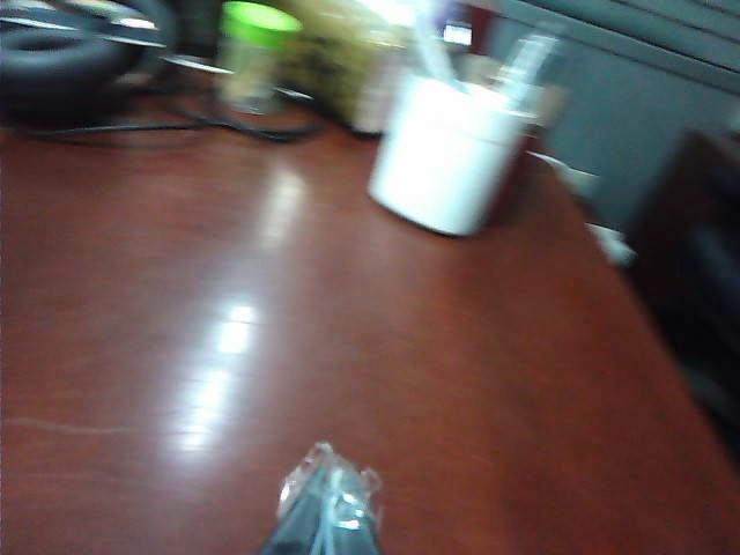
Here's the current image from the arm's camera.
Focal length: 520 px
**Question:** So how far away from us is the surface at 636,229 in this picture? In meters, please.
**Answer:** 1.775 m

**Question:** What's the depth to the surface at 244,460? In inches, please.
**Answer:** 8.4 in

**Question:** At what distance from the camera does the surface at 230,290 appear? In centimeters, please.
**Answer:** 28.8 cm

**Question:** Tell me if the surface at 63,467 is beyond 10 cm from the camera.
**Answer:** yep

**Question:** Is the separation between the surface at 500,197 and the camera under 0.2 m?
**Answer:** nope

